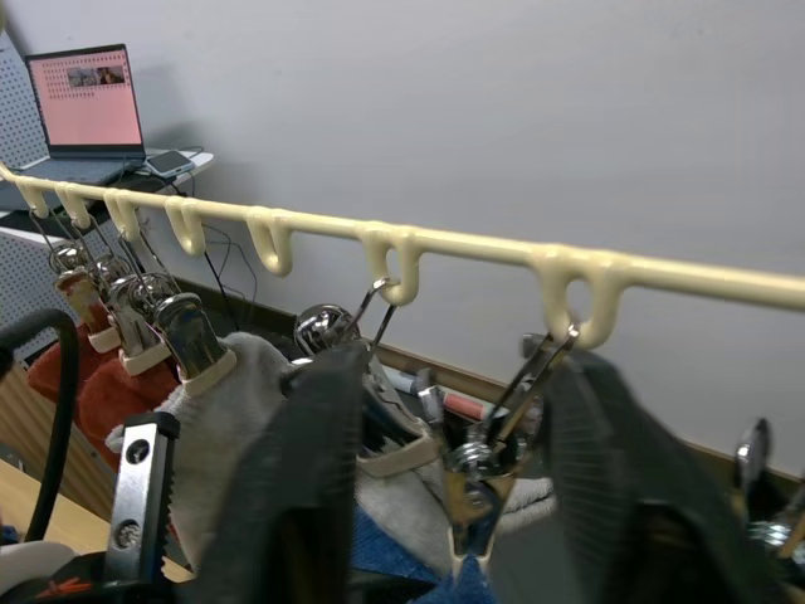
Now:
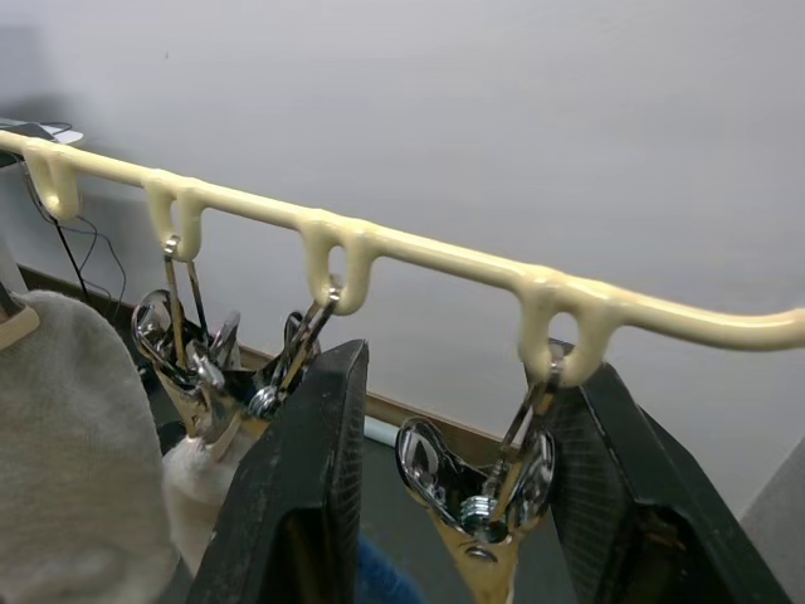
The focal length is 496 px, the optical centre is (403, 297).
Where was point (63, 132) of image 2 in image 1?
[197, 155]
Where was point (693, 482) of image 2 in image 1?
on the gripper
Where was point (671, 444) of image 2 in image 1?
on the gripper
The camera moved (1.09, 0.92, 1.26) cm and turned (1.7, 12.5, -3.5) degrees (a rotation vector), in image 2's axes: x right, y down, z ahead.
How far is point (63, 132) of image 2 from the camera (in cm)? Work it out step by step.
In image 1: (197, 155)
Lens distortion: small
Without the rotation = (197, 155) rotated by (-1.7, -12.5, 3.5) degrees = (68, 137)
Parallax in x = 68 − 63 = 5 px, too small to triangulate
Depth by eye ≈ 95.6 cm
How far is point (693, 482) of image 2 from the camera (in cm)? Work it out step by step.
In image 1: it moves with the camera, so can't triangulate
Depth by eye ≈ 6.4 cm
